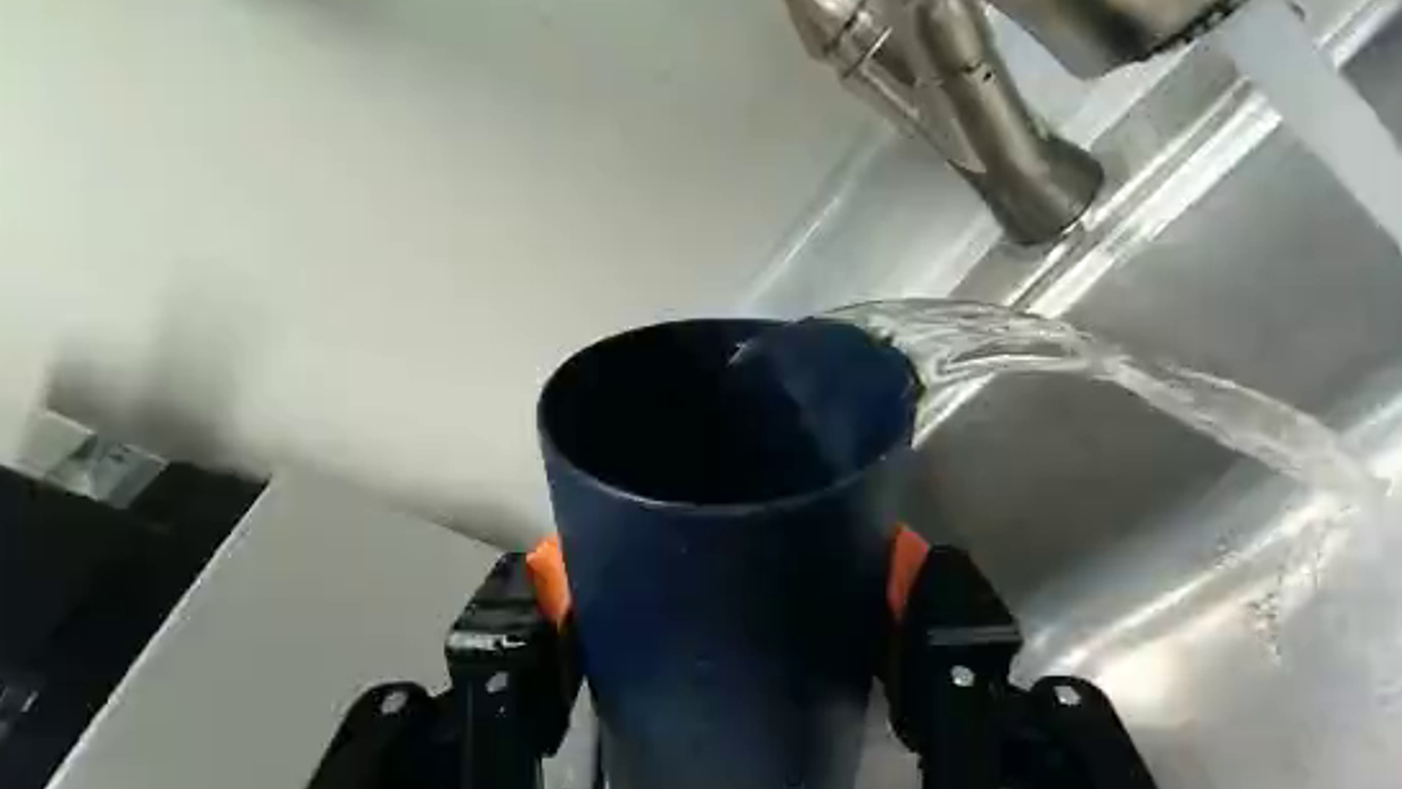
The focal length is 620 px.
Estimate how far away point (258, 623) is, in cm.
39.3
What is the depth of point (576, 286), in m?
0.473
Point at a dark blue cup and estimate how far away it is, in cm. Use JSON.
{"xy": [727, 479], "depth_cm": 16.4}
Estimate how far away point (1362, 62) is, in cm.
25.7
